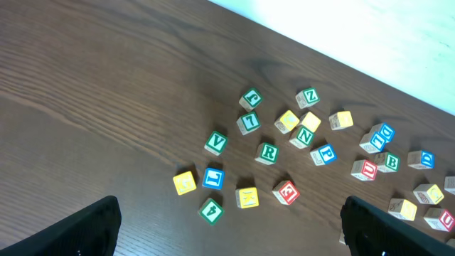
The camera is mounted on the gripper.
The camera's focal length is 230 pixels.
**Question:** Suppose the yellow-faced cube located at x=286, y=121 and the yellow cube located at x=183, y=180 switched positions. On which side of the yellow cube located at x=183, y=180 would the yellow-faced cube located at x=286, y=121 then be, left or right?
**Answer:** Left.

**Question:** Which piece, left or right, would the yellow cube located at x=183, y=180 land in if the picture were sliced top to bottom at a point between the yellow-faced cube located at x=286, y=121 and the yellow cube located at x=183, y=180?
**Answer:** Left.

